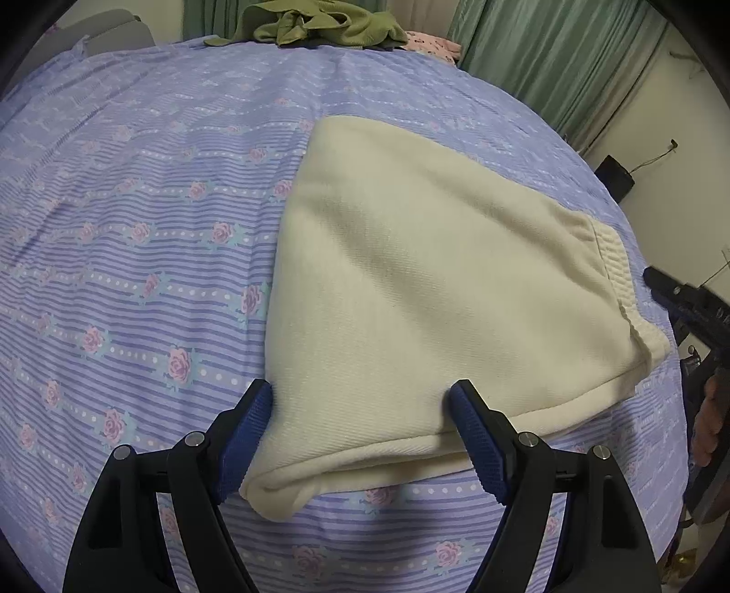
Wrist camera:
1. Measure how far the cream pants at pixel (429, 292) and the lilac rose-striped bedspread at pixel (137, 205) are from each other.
25.0 cm
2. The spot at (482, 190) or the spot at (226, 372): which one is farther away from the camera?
the spot at (482, 190)
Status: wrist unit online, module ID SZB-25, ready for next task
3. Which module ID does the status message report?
SZB-25
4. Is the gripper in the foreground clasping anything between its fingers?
No, it's open, with its tips by the cloth
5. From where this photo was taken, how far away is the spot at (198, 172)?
20.3 cm
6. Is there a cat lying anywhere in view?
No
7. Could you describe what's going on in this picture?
A cream-colored piece of clothing lies folded on a bed covered with a purple striped, rose-patterned spread. Two dark gripper fingers reach in from the bottom, and a hand with another dark device shows at the right edge. Green cloth, a bit of pink fabric and green curtains are in the background.
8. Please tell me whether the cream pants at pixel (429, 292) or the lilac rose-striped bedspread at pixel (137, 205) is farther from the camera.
the lilac rose-striped bedspread
